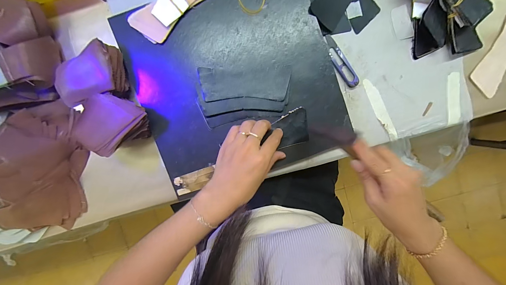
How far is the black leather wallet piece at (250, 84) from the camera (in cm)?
33.4
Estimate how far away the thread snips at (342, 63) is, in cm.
35.3
